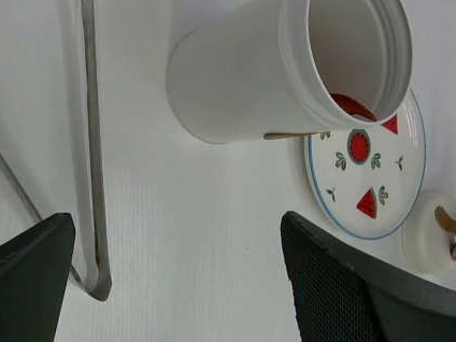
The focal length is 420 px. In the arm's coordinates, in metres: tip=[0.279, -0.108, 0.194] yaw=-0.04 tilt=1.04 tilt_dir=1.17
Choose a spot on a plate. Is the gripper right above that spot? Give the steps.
Plate: pixel (365, 170)
Spot straight below the gripper: (49, 210)
Gap right in the image: about 0.353 m
Gap up in the image: about 0.041 m
Image right, in the arm's axes = (cos(yaw), sin(yaw)) = (cos(-0.04), sin(-0.04)) = (0.999, -0.040)
Image up, in the arm's axes = (-sin(yaw), cos(yaw)) = (0.040, 0.999)
Move = gap right * image right + gap up * image up = 0.353 * (0.999, -0.040) + 0.041 * (0.040, 0.999) = (0.354, 0.027) m
Goal = tip + move = (0.279, -0.108) + (0.354, 0.027) = (0.633, -0.081) m
Length of the move = sqrt(0.354^2 + 0.027^2) = 0.355 m
Lined up (within 0.02 m)? 0.355 >= 0.02, so no
